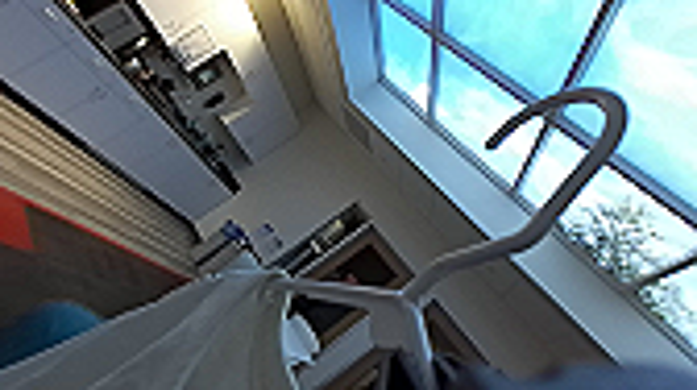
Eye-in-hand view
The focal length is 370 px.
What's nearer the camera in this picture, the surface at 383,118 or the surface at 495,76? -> surface at 495,76
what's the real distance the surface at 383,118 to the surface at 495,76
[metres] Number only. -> 1.59
